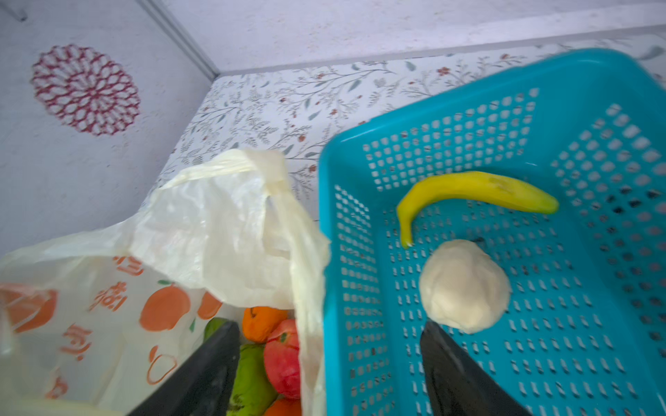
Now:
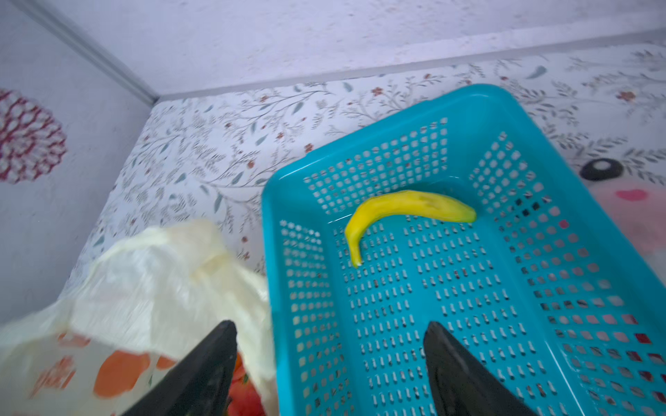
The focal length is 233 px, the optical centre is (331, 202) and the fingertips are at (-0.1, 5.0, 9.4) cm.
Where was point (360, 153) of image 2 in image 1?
[429, 122]
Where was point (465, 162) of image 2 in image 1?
[550, 145]
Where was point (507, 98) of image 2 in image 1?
[629, 64]
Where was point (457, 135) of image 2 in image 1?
[547, 111]
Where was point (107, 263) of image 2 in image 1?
[170, 192]
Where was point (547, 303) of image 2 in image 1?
[649, 316]
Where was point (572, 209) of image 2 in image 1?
out of view
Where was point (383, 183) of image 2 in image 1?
[446, 162]
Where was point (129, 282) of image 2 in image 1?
[187, 214]
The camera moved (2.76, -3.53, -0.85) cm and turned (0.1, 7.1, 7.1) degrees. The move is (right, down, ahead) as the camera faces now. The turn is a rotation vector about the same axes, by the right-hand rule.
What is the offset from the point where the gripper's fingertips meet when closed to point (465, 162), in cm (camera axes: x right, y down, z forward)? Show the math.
Match in image 1: (550, 145)
Lens distortion: small
Corrected for the turn = (550, 145) rotated by (-0.1, -7.1, -7.1) degrees = (494, 129)
Disparity in y = 129 - 162 = -33 px
Pixels from centre = 129 - 202 = -73 px
Depth = (focal length * move down - pixels from centre * move ahead) / disparity = (233 * (-3.53) - (-73) * (-0.85)) / (-33) = (-822.49 - 62.05) / (-33) = -884.54 / (-33) = 26.8 cm
Right of the camera ~ 15.5 cm
Down from the camera ~ -4.3 cm
From the fingertips = (right, down, depth) - fingertips = (15.5, -4.3, 26.8) - (-0.1, 5.0, 9.4) = (15.6, -9.3, 17.4) cm
Is that point where the fingertips would close? no
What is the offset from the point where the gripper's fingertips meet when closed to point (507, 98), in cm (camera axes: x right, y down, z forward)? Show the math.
Match in image 1: (629, 64)
Lens distortion: small
Corrected for the turn = (629, 64) rotated by (-0.1, -7.1, -7.1) degrees = (547, 52)
Disparity in y = 52 - 98 = -46 px
Pixels from centre = 52 - 202 = -150 px
Depth = (focal length * move down - pixels from centre * move ahead) / disparity = (233 * (-3.53) - (-150) * (-0.85)) / (-46) = (-822.49 - 127.5) / (-46) = -949.99 / (-46) = 20.7 cm
Right of the camera ~ 15.7 cm
Down from the camera ~ -8.7 cm
From the fingertips = (right, down, depth) - fingertips = (15.7, -8.7, 20.7) - (-0.1, 5.0, 9.4) = (15.8, -13.7, 11.3) cm
Is that point where the fingertips would close? no
